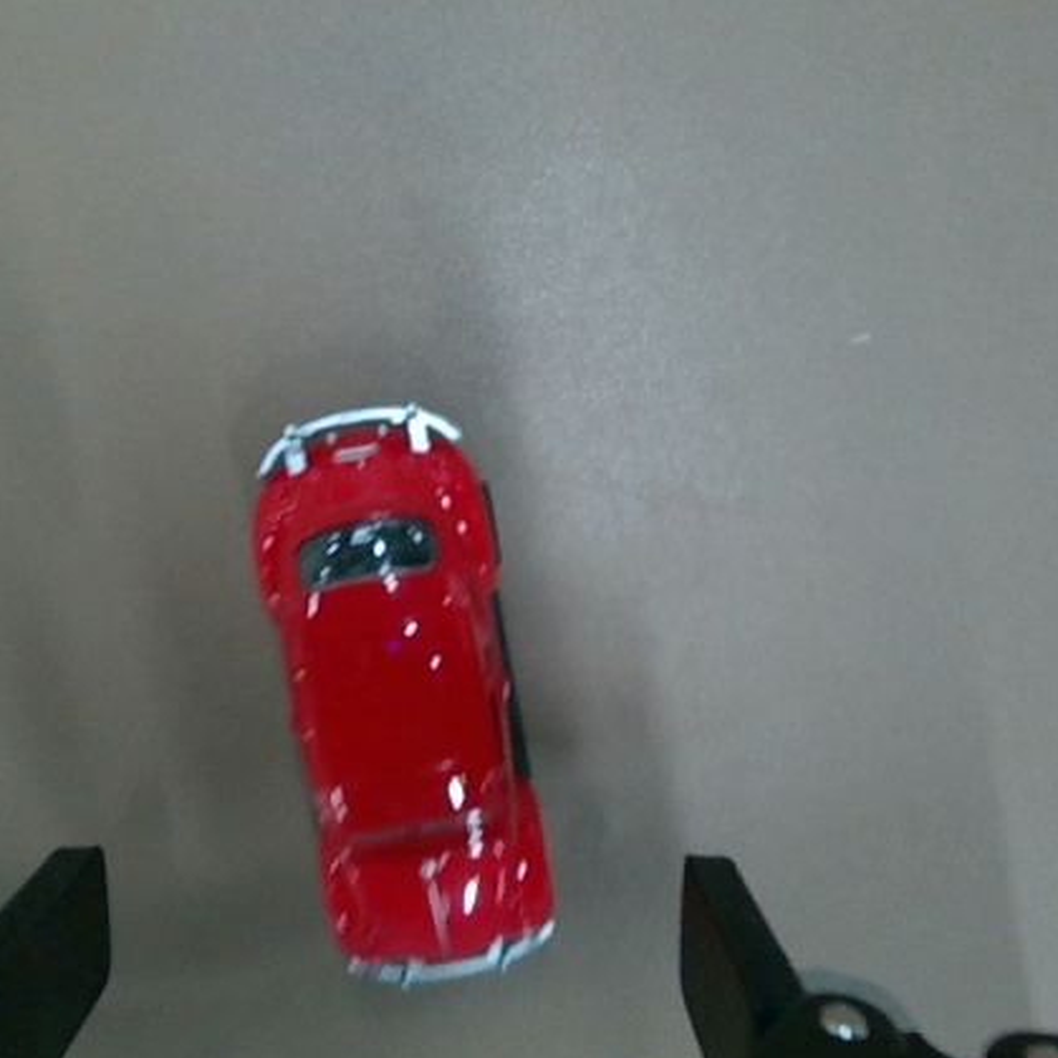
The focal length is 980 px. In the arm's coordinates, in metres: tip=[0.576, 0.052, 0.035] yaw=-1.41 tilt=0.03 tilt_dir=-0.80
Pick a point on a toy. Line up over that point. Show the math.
Toy: at (400, 723)
Spot straight below the gripper: (404, 875)
Gap right in the image ~ 0.000 m
Gap up in the image ~ 0.026 m
Image right, in the arm's axes = (cos(yaw), sin(yaw)) = (cos(-1.41), sin(-1.41)) = (0.160, -0.987)
Image up, in the arm's axes = (-sin(yaw), cos(yaw)) = (0.987, 0.160)
Move = gap right * image right + gap up * image up = 0.000 * (0.160, -0.987) + 0.026 * (0.987, 0.160) = (0.026, 0.004) m
New position = tip + move = (0.576, 0.052) + (0.026, 0.004) = (0.602, 0.056) m
Distance to move = sqrt(0.026**2 + 0.004**2) = 0.026 m
Already lined up (within 0.02 m)? 0.026 >= 0.02, so no
